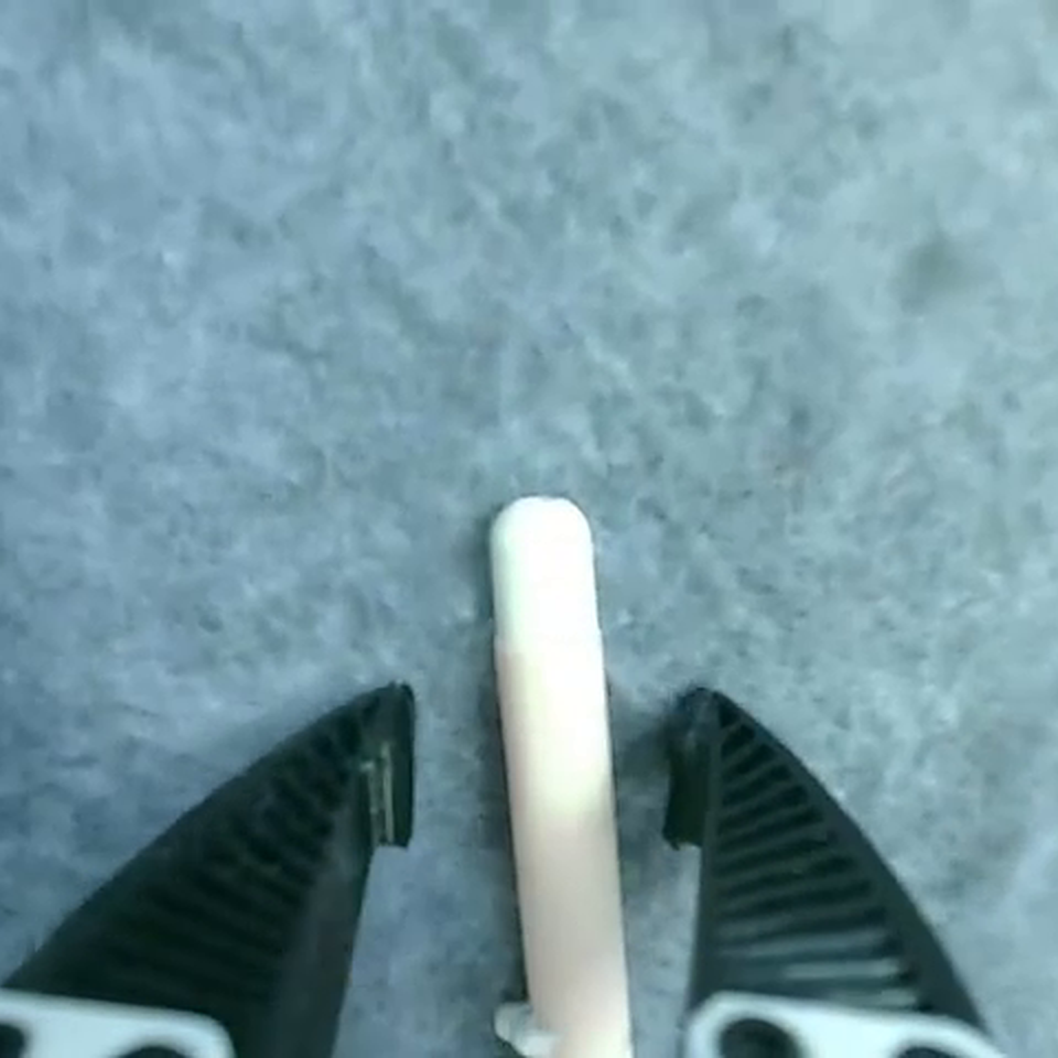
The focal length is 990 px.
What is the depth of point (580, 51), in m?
0.116
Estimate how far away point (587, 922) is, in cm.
12.4
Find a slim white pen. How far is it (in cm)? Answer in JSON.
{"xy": [543, 552], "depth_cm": 11.6}
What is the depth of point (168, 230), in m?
0.118
